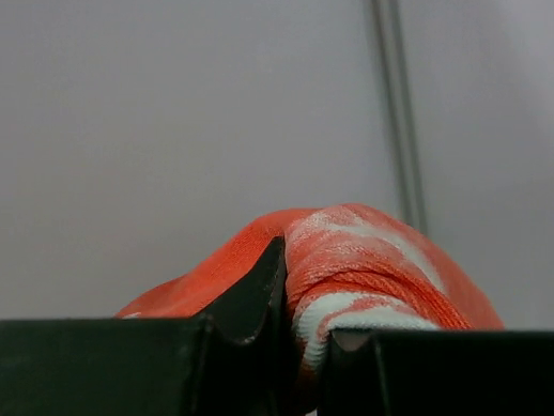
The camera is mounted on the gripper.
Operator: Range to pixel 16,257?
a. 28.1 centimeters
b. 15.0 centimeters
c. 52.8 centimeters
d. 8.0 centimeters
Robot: a
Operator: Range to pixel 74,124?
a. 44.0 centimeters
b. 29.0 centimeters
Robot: b
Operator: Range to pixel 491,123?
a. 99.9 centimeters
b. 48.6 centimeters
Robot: b
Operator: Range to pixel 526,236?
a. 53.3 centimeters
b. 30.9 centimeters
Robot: a
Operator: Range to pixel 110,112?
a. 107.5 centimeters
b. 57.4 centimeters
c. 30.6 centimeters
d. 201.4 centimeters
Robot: c
